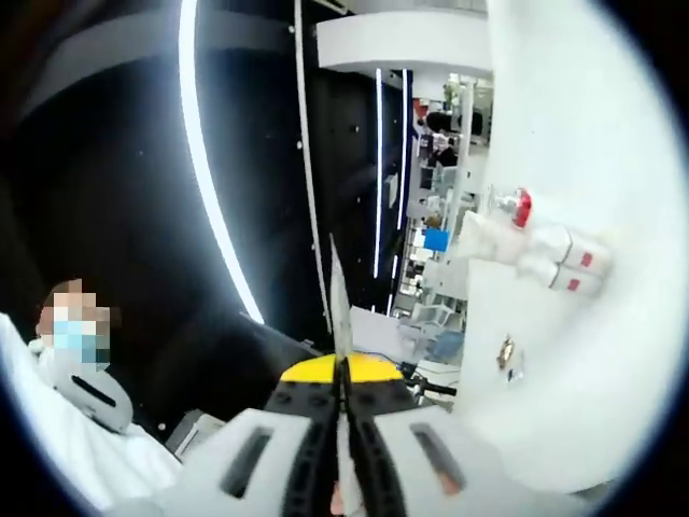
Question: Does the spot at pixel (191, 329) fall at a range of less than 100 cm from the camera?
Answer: no

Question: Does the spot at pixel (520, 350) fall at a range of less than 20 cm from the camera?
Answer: no

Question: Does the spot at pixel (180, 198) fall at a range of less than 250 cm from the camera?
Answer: yes

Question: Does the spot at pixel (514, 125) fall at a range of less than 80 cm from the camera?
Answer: yes

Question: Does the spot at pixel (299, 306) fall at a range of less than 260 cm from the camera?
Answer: no

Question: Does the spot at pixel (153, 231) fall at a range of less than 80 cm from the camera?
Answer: no

